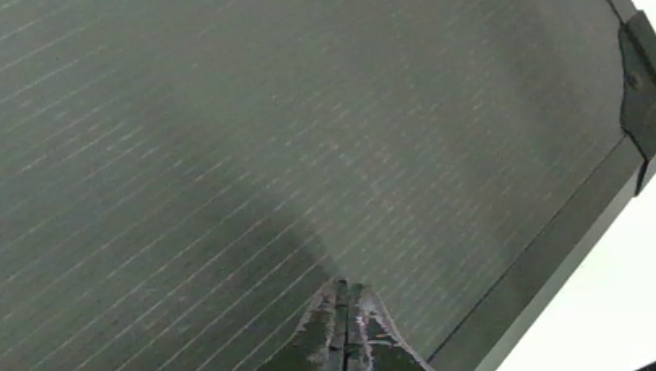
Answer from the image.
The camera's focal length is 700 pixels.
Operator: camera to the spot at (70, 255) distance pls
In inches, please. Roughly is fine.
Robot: 5 in.
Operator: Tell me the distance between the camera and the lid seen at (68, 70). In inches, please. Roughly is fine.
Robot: 5 in.
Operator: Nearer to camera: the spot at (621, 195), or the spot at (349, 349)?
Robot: The spot at (349, 349).
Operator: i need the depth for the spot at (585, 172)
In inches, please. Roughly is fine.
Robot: 8 in.
